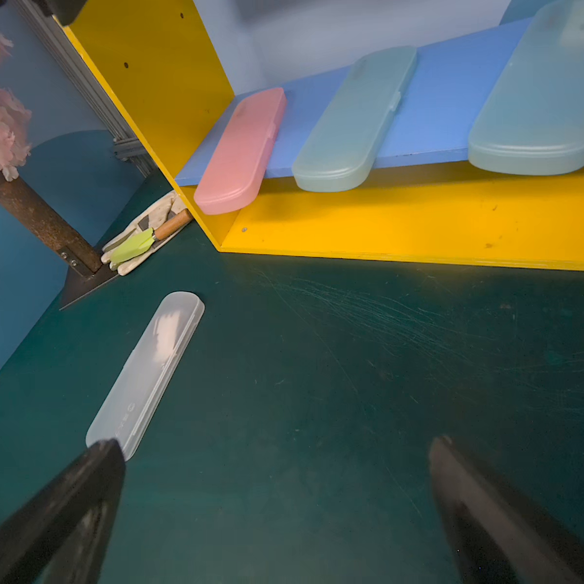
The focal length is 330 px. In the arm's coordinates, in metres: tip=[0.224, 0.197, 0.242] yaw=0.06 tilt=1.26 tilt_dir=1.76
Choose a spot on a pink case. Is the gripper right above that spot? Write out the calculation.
Pink case: pixel (231, 181)
Going straight down, the gripper lands at: (394, 559)
Gap right in the image ≈ -0.080 m
Gap up in the image ≈ 0.294 m
Image right, in the arm's axes = (cos(yaw), sin(yaw)) = (cos(0.06), sin(0.06)) = (0.998, 0.060)
Image up, in the arm's axes = (-sin(yaw), cos(yaw)) = (-0.060, 0.998)
Move = gap right * image right + gap up * image up = -0.080 * (0.998, 0.060) + 0.294 * (-0.060, 0.998) = (-0.097, 0.289) m
Target = tip + move = (0.224, 0.197) + (-0.097, 0.289) = (0.127, 0.486) m
Length of the move = sqrt((-0.097)^2 + 0.289^2) = 0.305 m
Lined up (within 0.02 m)? 0.305 >= 0.02, so no
